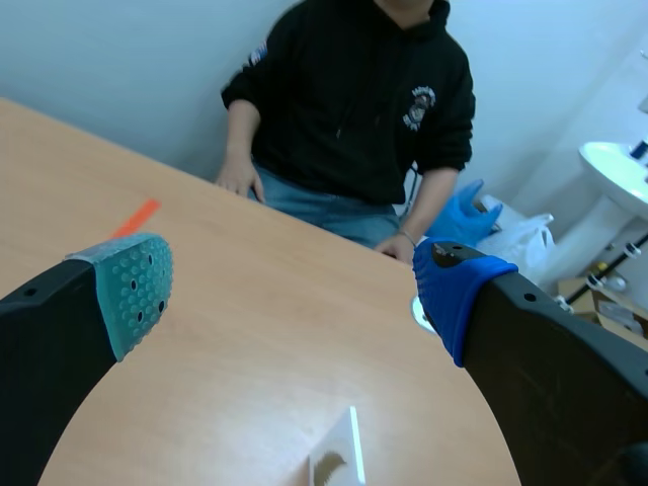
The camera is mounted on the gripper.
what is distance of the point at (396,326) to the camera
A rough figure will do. about 0.59 m
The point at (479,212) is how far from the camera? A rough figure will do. about 1.85 m
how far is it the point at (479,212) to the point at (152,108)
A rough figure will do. about 1.44 m
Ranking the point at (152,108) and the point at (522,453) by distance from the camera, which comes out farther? the point at (152,108)
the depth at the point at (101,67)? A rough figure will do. about 0.94 m
